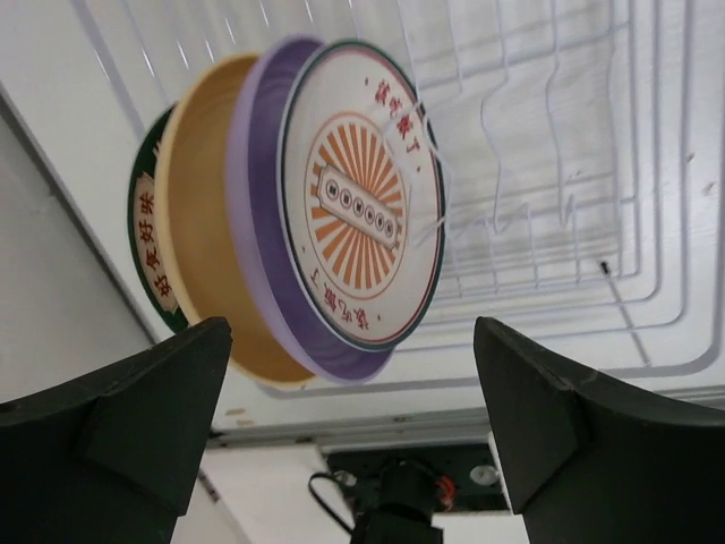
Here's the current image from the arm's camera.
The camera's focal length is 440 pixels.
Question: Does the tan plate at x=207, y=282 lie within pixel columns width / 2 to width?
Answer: No

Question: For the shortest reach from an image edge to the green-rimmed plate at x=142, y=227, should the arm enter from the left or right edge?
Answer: Left

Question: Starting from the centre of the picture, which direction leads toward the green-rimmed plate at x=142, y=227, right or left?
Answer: Left

